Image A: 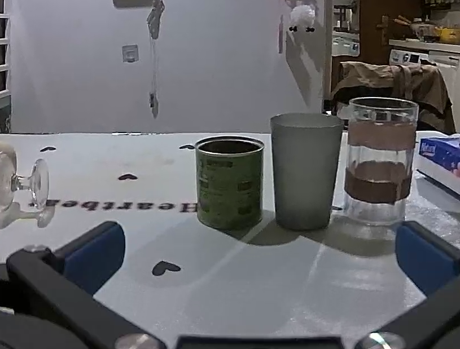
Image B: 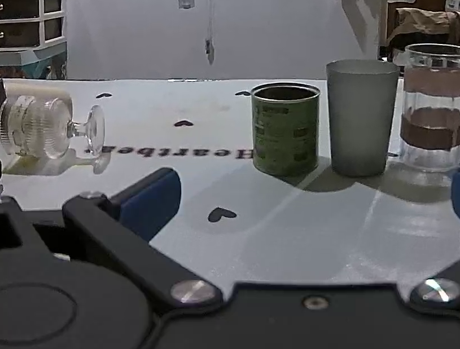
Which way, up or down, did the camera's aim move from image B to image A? up
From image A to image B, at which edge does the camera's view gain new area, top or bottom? bottom
